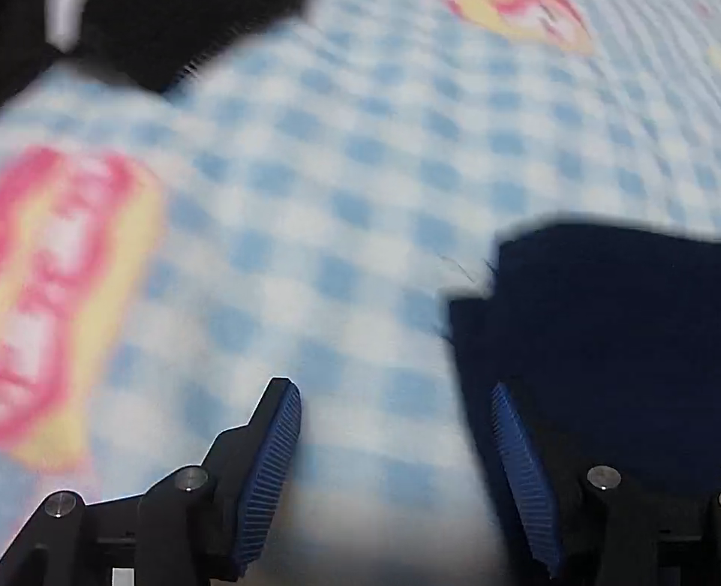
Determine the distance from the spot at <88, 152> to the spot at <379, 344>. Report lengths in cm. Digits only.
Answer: 14.0
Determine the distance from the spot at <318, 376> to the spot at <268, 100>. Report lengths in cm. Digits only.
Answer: 11.6
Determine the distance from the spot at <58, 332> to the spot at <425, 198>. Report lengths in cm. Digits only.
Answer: 13.2
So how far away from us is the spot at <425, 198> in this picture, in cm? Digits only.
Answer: 16.0
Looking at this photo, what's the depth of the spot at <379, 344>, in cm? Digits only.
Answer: 13.1
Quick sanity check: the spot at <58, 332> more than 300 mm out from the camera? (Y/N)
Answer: N
